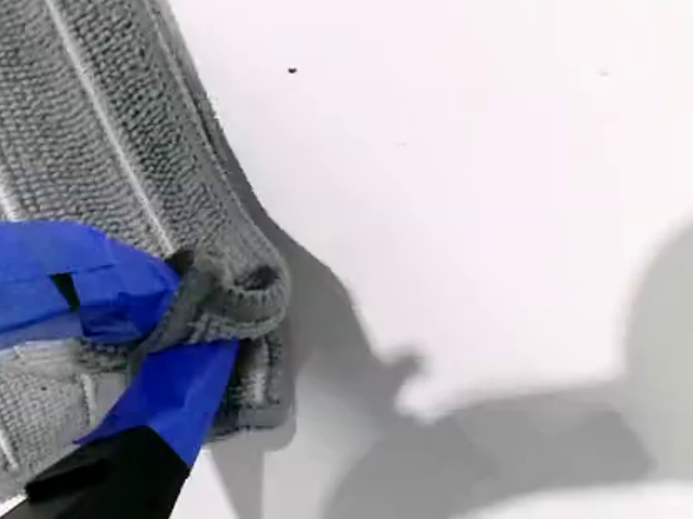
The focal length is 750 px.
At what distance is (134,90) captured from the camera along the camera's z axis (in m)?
0.15

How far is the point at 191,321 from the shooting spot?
0.13 meters

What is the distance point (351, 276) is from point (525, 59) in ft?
0.17

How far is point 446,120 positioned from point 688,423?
65mm

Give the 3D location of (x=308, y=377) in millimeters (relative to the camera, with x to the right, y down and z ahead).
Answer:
(-8, 25, 158)

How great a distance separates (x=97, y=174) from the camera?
15.5cm

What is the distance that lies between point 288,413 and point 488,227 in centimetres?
5.8

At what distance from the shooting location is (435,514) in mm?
154

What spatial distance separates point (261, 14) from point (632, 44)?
0.07 metres

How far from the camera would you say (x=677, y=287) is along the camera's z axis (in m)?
0.13

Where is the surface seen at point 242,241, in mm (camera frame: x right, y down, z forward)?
(-21, -4, 151)

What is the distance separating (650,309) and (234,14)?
0.09 m

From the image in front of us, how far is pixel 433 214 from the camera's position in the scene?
0.457 feet

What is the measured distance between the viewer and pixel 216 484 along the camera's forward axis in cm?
17.4

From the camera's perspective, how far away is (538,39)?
126 mm

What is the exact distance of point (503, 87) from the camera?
0.13 meters

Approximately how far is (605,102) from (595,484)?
0.220ft

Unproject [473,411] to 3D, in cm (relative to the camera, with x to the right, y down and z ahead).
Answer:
(2.4, 2.9, 14.5)
